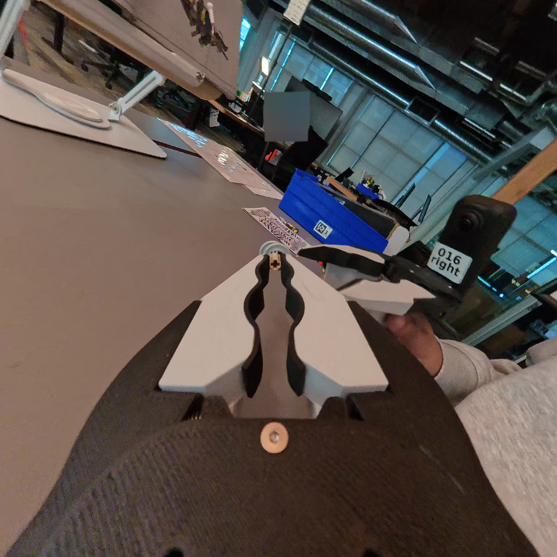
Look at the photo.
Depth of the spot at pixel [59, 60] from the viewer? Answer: 9.0 feet
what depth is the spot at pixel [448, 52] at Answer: 11.2 feet
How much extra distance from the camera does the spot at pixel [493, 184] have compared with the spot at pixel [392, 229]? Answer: 14.0 feet
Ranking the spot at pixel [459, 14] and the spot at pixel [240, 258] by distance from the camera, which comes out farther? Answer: The spot at pixel [459, 14]
